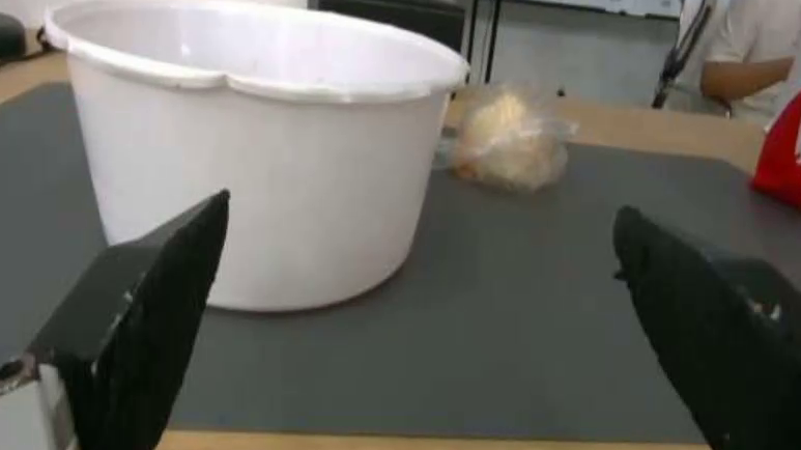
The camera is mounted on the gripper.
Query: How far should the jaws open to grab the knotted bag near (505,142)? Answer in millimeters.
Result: Around 94 millimeters
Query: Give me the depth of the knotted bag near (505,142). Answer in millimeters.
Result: Around 410 millimeters
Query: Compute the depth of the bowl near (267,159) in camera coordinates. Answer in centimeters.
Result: Around 20.8 centimeters
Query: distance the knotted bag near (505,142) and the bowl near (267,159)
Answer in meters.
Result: Around 0.252 meters
